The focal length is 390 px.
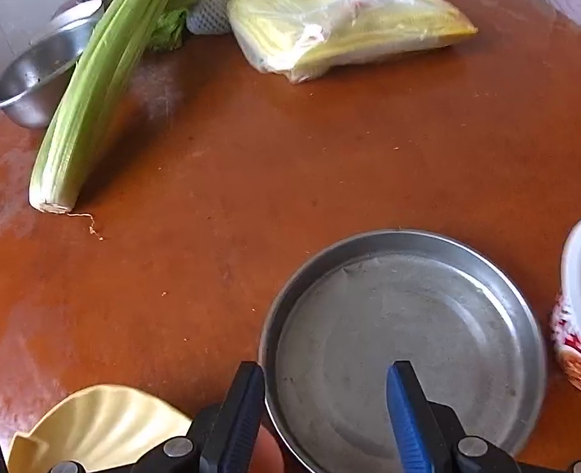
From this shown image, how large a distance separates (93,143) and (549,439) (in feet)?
1.163

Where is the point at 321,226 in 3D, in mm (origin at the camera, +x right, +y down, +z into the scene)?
(18, -6, 235)

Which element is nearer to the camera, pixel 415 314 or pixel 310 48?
pixel 415 314

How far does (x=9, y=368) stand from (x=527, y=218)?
0.363m

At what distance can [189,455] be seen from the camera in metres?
0.074

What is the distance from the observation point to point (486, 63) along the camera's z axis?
0.329 metres

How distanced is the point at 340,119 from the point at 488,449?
0.262 meters

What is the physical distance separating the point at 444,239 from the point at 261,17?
0.254 metres

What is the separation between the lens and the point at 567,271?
0.142 metres

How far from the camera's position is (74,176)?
25.6cm

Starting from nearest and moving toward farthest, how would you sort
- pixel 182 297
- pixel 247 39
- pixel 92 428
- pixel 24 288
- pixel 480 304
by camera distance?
1. pixel 92 428
2. pixel 480 304
3. pixel 182 297
4. pixel 24 288
5. pixel 247 39

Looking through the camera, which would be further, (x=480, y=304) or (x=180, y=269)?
(x=180, y=269)

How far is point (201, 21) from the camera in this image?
1.238 ft

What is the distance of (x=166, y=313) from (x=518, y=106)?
1.049 ft

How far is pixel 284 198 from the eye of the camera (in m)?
0.251

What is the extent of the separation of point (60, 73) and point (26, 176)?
0.102 meters

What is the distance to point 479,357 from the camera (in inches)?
6.94

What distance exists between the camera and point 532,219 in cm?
22.1

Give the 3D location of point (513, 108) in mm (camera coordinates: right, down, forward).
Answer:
(188, -116, 286)

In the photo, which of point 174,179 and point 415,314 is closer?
point 415,314

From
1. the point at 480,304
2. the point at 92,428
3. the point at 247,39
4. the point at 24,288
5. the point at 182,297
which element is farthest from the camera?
the point at 247,39

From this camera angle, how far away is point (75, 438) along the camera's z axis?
152mm

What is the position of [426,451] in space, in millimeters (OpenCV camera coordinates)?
(28, 45, 70)
